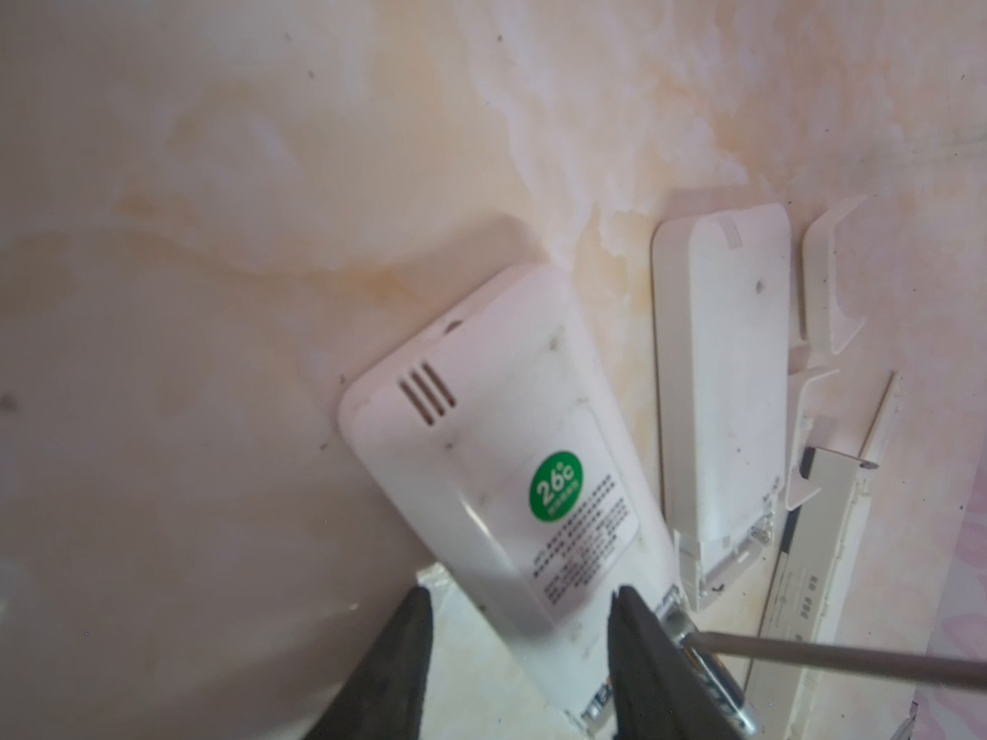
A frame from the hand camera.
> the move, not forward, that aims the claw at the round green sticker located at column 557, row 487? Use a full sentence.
The planar move that aligns the end effector with the round green sticker located at column 557, row 487 is 0.4in to the right and 1.0in up.
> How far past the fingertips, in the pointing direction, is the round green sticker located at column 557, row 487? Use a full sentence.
The remaining forward travel before the fingers are even with the round green sticker located at column 557, row 487 is 0.4in.
